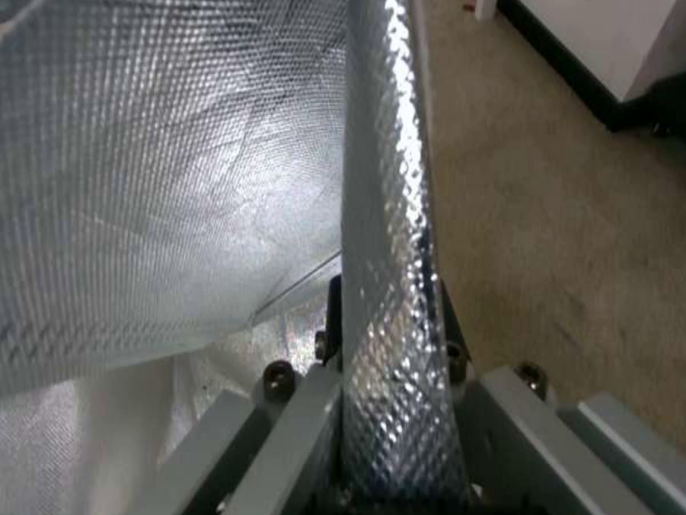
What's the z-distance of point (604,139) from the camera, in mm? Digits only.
828

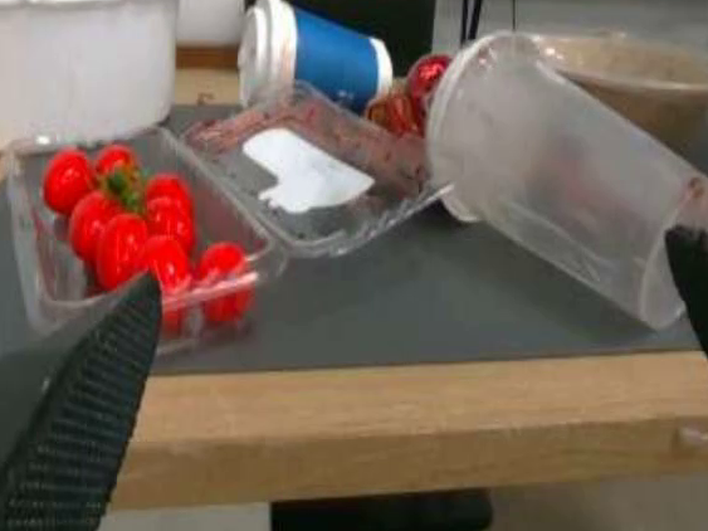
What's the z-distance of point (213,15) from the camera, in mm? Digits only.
755

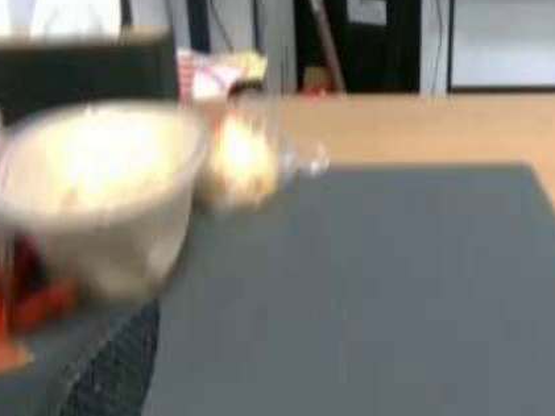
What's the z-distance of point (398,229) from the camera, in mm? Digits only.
495

